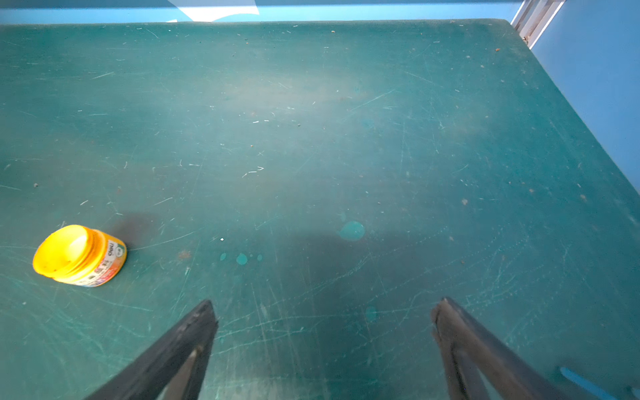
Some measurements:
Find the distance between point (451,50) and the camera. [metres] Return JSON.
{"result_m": 0.305}
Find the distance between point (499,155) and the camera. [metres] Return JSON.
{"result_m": 0.216}
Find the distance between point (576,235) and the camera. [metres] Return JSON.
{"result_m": 0.175}
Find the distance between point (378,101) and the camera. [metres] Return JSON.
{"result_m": 0.258}
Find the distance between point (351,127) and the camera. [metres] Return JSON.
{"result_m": 0.238}
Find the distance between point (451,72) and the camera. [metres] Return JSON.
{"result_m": 0.282}
